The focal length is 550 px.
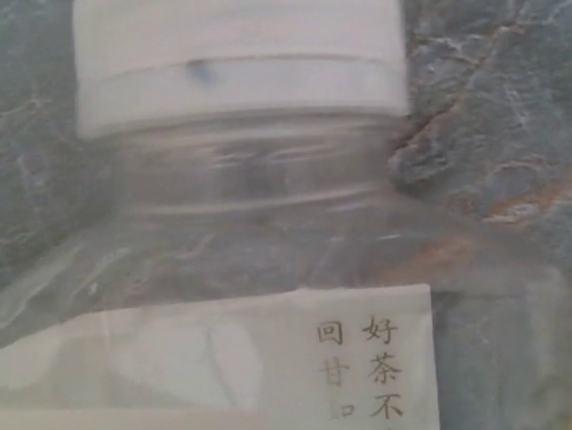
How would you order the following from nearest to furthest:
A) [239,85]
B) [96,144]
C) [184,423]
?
[184,423] < [239,85] < [96,144]

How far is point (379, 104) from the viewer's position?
3.42 inches

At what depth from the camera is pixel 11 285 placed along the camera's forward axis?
0.343 feet

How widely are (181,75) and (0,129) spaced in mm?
45

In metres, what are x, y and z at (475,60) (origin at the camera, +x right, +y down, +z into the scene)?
(0.032, -0.026, 0.089)

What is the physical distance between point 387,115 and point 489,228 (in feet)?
0.09

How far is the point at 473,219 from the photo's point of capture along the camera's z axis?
9.2 centimetres

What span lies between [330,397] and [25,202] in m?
0.07

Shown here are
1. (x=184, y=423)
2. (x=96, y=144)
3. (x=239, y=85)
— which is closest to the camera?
(x=184, y=423)

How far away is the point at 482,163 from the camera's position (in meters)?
0.09

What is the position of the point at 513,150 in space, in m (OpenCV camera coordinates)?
(0.038, -0.011, 0.090)

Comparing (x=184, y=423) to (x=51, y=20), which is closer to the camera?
(x=184, y=423)

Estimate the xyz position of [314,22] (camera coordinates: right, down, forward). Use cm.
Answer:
(0.4, -2.9, 8.1)

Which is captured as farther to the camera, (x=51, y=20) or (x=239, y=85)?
(x=51, y=20)

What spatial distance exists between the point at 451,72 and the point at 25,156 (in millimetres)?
78

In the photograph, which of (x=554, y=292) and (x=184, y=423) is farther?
(x=554, y=292)

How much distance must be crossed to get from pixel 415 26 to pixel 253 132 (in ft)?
0.11

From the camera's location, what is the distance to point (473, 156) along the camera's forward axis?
9.1 cm

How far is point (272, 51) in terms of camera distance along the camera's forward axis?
79 millimetres

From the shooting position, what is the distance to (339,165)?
0.09m

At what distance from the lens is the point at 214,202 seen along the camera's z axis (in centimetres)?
8.5

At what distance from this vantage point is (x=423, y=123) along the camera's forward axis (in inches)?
3.60
